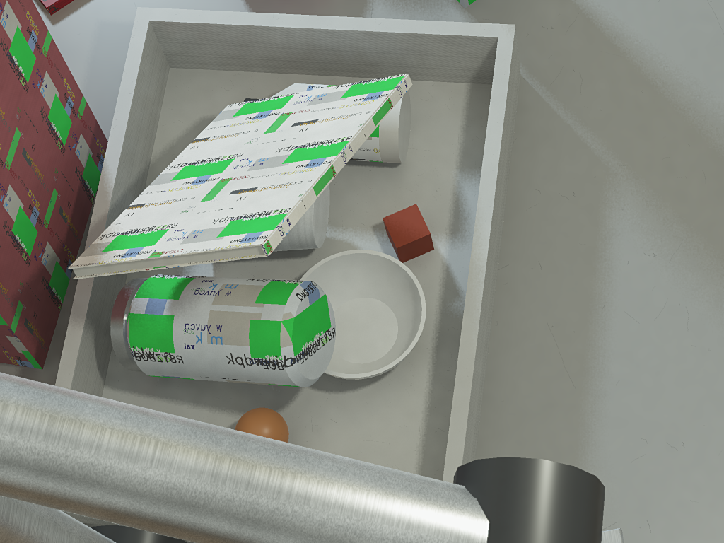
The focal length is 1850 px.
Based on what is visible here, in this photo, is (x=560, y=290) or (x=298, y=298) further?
(x=560, y=290)

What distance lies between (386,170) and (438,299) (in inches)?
4.71

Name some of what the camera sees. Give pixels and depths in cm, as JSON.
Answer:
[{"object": "book", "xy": [243, 179], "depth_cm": 128.2}, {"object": "jar", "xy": [224, 329], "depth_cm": 130.2}]

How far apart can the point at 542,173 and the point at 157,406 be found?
347mm

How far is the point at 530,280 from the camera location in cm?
140.2

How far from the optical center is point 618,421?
1.35m

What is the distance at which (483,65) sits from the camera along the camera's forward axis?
144.9 cm

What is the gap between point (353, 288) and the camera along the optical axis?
1.41 m

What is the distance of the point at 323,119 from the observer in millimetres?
1330

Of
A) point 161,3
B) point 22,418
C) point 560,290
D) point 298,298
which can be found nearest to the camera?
point 22,418

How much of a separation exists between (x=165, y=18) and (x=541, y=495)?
0.72 metres

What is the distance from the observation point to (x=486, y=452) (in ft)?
4.43

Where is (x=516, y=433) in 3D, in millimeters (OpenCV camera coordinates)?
(113, 119, 1353)

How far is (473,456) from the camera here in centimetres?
133.4

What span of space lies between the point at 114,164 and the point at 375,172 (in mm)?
205

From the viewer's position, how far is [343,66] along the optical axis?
1.48m

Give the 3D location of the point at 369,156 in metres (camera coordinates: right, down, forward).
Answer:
(0.006, -0.089, 1.428)

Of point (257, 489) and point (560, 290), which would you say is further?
point (560, 290)
